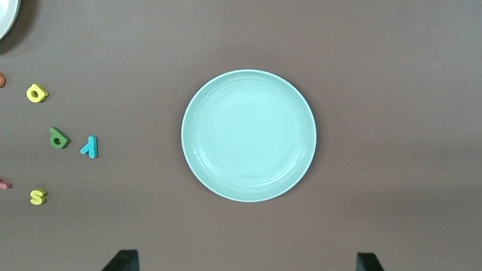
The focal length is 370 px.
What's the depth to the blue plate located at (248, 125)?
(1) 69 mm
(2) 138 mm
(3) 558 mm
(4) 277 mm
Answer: (3)
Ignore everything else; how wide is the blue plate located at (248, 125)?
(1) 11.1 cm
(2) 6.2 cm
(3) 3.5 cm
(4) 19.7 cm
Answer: (4)
